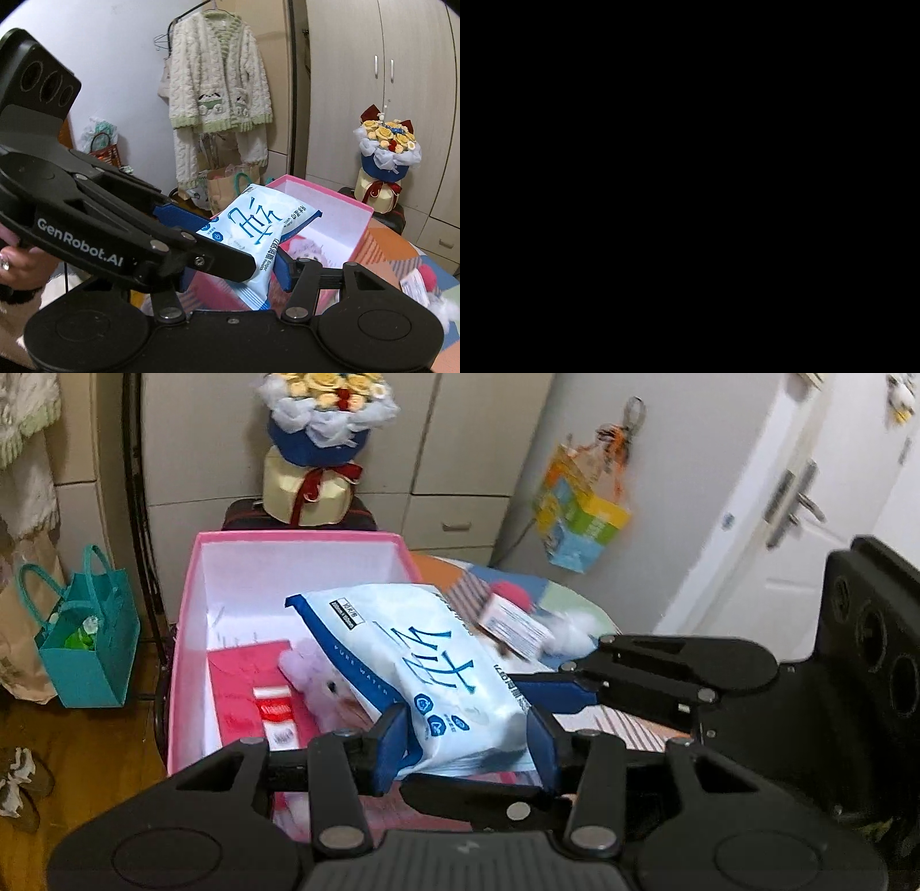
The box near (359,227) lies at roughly 36 cm from the camera.
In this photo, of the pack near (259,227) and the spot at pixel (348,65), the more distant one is the spot at pixel (348,65).
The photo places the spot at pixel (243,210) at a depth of 16 cm.
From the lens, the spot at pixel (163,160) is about 157 cm away.
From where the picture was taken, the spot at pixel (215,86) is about 90 cm away.
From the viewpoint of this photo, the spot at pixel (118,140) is 127 cm away.
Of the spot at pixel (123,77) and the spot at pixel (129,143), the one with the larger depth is the spot at pixel (129,143).
